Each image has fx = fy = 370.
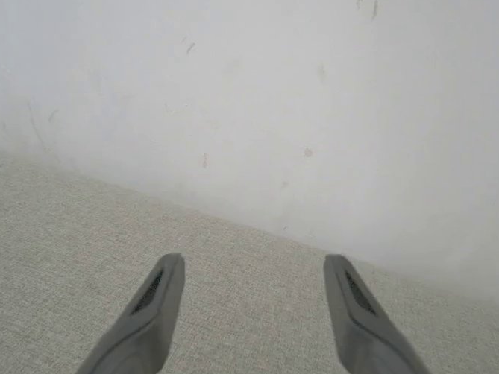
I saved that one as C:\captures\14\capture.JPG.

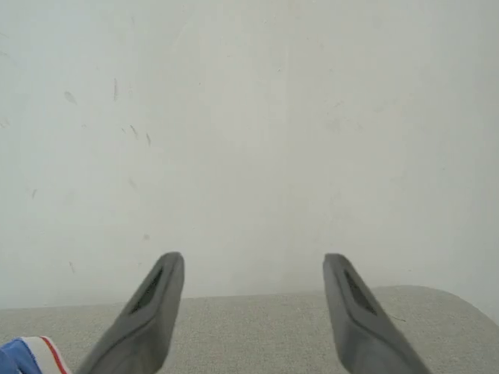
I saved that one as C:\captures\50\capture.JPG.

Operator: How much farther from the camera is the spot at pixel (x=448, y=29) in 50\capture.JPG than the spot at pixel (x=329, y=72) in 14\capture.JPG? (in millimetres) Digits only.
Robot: 135
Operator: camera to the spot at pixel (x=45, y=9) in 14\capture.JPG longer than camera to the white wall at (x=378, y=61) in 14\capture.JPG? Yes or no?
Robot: yes
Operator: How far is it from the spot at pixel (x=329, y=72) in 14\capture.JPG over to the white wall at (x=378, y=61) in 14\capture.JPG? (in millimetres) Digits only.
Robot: 46
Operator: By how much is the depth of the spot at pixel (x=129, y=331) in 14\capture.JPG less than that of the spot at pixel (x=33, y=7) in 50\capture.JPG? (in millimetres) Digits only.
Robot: 421
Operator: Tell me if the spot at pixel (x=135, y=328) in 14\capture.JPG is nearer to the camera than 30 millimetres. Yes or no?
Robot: no
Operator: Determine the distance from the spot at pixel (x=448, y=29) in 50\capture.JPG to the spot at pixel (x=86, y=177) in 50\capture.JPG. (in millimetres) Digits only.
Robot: 545
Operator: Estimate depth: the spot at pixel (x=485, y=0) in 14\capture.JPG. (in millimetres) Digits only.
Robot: 323
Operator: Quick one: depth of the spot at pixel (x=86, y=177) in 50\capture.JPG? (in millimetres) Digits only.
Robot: 551
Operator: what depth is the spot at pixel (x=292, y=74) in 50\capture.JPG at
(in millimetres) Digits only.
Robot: 529
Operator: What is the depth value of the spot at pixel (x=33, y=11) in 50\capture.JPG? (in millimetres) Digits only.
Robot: 500
